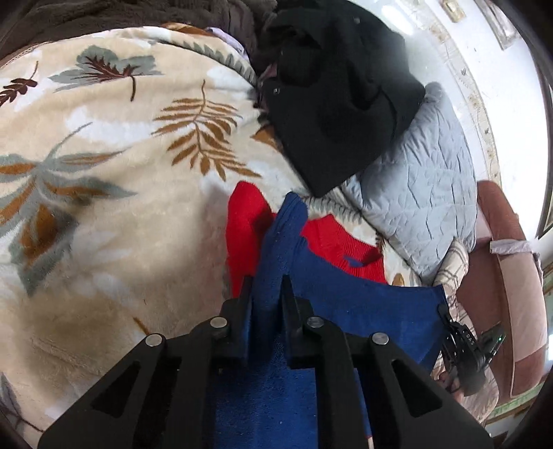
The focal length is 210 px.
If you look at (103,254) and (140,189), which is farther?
(140,189)

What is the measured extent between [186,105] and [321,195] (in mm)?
217

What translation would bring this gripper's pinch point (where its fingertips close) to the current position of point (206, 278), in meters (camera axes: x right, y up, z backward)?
(-0.044, -0.004, -0.019)

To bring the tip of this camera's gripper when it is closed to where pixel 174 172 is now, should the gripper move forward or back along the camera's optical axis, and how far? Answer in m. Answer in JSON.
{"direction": "forward", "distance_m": 0.038}

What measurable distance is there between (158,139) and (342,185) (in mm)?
314

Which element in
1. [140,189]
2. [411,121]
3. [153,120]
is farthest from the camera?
[411,121]

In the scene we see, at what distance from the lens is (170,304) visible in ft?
0.407

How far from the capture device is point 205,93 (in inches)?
9.42

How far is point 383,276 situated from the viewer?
11.47 inches

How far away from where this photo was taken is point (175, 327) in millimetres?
119

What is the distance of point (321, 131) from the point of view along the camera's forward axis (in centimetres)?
27.4

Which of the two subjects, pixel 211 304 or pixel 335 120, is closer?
pixel 211 304

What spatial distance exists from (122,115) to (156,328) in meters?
0.191

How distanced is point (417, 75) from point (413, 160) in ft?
1.131

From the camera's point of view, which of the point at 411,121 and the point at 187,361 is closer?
the point at 187,361

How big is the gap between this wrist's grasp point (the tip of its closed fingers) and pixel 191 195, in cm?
9.6

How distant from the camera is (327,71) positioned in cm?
25.1

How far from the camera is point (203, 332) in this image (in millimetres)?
70

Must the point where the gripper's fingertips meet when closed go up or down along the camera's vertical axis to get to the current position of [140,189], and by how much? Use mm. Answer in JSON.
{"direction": "up", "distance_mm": 63}

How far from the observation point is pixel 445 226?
417 mm

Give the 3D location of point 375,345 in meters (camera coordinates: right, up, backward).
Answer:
(0.041, -0.044, -0.062)

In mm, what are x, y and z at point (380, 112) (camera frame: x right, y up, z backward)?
(171, 169, -252)

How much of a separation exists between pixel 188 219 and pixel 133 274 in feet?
0.206

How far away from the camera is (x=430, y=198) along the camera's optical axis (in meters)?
0.354

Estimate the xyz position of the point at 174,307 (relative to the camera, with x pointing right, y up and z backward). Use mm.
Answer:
(-61, -54, -125)

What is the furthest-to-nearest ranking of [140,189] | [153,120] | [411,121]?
1. [411,121]
2. [153,120]
3. [140,189]

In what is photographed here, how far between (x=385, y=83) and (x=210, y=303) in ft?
1.379
